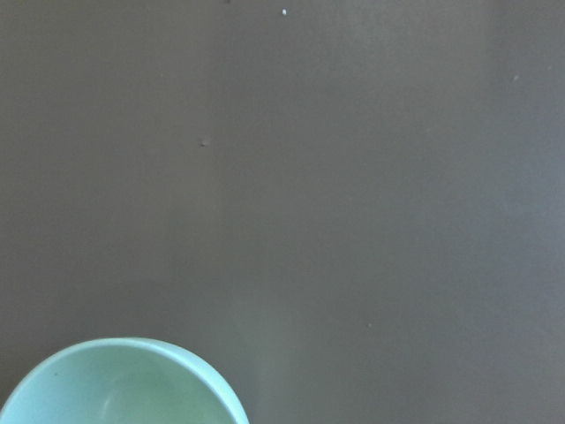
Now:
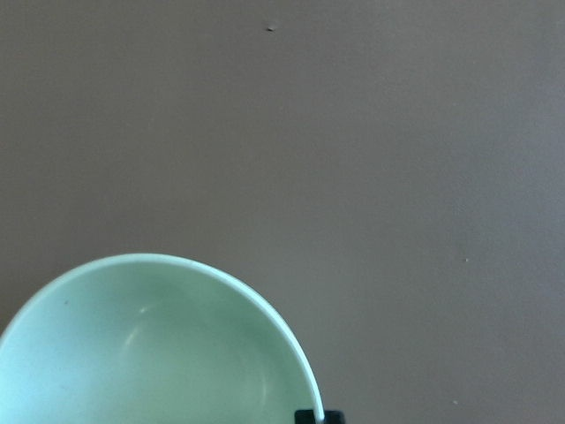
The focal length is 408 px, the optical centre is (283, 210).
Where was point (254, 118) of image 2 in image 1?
[194, 216]
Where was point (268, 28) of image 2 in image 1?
[202, 144]
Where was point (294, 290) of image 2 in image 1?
[232, 356]
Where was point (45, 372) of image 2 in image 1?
out of view
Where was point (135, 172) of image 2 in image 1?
[100, 264]
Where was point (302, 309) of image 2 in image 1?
[239, 372]
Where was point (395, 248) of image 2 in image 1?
[312, 318]
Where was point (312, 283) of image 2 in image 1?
[246, 349]
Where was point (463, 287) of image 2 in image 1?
[367, 348]
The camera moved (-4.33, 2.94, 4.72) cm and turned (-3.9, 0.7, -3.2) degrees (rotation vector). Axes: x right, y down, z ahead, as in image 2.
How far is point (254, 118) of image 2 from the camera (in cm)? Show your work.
In image 1: (194, 216)
Lens distortion: small
Without the rotation = (194, 216) rotated by (3.9, -0.7, 3.2) degrees = (189, 183)
Shift in x = 189 − 254 = -65 px
Pixels from centre = 189 − 283 = -94 px
Depth = (focal length × move right − pixels from centre × move ahead) ÷ shift = (408 × (-4.33) − (-94) × 4.72) ÷ (-65) = (-1766.64 − (-443.68)) ÷ (-65) = -1322.96 ÷ (-65) = 20.4 cm
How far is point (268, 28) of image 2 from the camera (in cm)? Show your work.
In image 1: (202, 144)
Lens distortion: small
Without the rotation = (202, 144) rotated by (3.9, -0.7, 3.2) degrees = (200, 110)
Shift in y = 110 − 28 = 82 px
Pixels from centre = 110 − 210 = -100 px
Depth = (focal length × move down − pixels from centre × move ahead) ÷ shift = (408 × 2.94 − (-100) × 4.72) ÷ 82 = (1199.52 − (-472)) ÷ 82 = 1671.52 ÷ 82 = 20.4 cm
